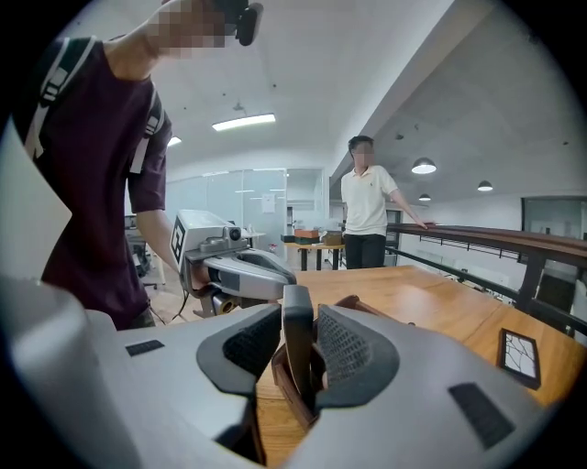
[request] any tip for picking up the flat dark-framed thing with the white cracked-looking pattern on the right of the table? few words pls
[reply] Grip it by the edges, gently
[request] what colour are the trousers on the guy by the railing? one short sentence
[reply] His trousers are black.
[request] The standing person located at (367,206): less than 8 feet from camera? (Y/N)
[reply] Y.
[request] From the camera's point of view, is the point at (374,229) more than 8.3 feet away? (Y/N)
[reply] N.
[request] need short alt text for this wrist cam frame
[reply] Gripper over a wooden table, two people nearby
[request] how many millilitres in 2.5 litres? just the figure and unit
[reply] 2500 ml
